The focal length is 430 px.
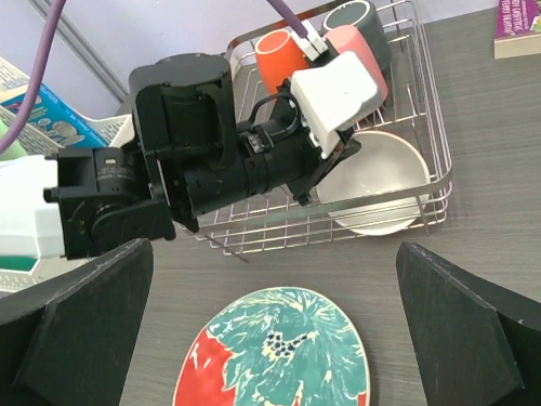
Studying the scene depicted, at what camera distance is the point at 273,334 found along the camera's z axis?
47.0cm

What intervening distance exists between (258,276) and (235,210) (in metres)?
0.13

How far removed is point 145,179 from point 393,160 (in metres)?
0.28

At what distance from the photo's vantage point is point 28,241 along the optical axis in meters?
0.28

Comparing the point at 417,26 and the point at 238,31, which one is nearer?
the point at 417,26

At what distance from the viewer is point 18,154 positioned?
0.61 metres

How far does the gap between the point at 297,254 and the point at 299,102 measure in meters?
0.25

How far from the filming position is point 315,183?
38.5 centimetres

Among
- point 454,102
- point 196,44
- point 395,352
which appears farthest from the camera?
point 196,44

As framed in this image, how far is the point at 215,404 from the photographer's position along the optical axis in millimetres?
448

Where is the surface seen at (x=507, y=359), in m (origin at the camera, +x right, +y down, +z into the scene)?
(0.043, 0.029, 0.075)

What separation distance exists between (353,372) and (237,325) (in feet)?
0.49

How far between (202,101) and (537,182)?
0.38m

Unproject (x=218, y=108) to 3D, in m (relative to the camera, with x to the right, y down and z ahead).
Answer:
(-0.036, -0.064, 0.291)

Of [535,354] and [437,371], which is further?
[437,371]

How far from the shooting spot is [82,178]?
0.996 feet

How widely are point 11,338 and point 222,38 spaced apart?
0.86m

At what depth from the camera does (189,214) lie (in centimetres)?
33.2

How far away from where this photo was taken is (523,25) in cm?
56.7

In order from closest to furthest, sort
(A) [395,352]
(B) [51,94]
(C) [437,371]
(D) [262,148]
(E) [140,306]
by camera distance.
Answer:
1. (C) [437,371]
2. (E) [140,306]
3. (D) [262,148]
4. (A) [395,352]
5. (B) [51,94]

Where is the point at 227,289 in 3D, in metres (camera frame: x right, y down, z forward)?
(-0.055, 0.112, 0.550)

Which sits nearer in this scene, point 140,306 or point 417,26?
point 140,306

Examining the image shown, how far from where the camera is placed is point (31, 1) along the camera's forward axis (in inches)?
34.26
